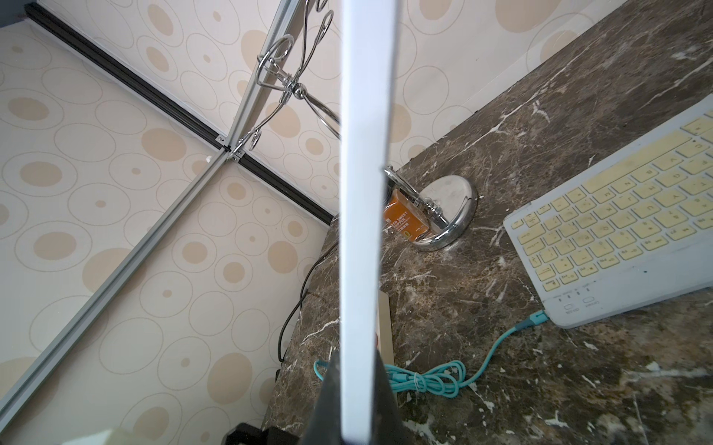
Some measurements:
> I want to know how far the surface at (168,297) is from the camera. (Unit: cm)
Estimated at 60.8 cm.
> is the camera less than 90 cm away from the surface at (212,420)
Yes
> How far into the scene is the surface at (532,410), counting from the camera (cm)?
Looks like 22.5 cm.
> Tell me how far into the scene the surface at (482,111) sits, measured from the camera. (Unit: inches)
Around 20.9 in.
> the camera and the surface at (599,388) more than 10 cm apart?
Yes
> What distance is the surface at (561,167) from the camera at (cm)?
The surface at (561,167) sits about 32.5 cm away.
